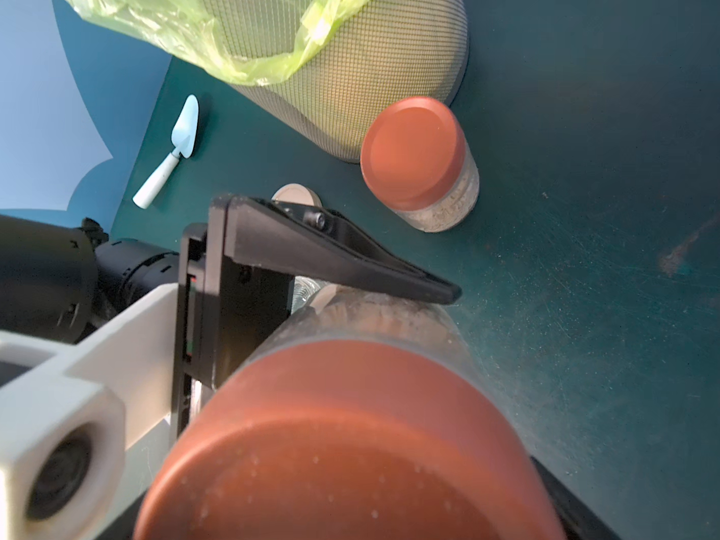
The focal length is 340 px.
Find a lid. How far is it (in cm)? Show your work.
Location: (411, 159)
Endpoints: (377, 117), (449, 189)
Size in the image = √((449 - 377)² + (189 - 117)²) = 102 px
Actual size ≈ 8.3 cm
Distance from the camera = focal length · actual size / size in the image = 340 · 8.3 / 102 = 27.7 cm
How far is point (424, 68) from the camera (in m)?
0.31
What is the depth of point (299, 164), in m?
0.47
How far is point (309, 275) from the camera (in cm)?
12.1
